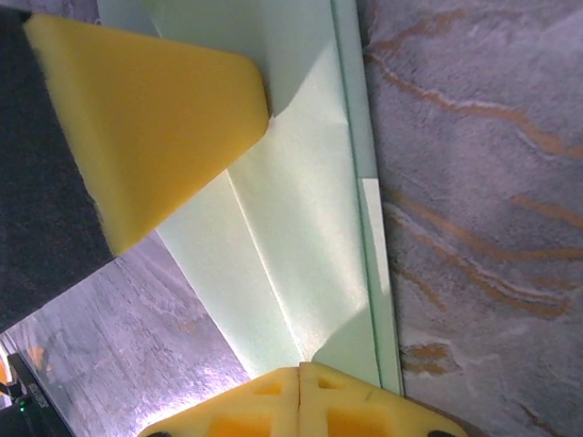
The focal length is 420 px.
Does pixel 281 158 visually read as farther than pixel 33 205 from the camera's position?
Yes

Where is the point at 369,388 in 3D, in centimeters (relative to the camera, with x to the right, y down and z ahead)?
(1.5, 3.2, 7.7)

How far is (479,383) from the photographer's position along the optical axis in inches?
2.55

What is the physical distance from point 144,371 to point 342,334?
124 millimetres

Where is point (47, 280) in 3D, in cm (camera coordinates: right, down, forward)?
(-3.8, 1.0, 6.5)

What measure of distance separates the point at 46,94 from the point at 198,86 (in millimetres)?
23

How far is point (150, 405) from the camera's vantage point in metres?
0.18

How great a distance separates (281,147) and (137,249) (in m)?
0.09

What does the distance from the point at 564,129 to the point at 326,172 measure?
37 mm

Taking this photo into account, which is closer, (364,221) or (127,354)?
(364,221)

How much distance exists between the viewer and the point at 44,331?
30.9 cm

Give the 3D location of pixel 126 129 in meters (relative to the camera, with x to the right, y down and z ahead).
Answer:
(-0.025, -0.013, 0.062)

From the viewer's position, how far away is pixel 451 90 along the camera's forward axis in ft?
0.19

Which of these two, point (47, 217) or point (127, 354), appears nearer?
point (47, 217)

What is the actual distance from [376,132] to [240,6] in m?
0.04

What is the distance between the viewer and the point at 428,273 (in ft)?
0.22

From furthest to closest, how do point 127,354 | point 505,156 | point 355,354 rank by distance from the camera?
point 127,354 > point 355,354 > point 505,156

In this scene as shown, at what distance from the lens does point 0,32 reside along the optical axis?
53 millimetres

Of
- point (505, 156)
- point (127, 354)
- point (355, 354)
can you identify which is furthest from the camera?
point (127, 354)

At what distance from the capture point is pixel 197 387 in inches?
5.48

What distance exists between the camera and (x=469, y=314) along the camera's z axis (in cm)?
6.4

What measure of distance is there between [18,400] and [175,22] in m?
0.41

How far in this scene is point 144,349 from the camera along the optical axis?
0.547 feet
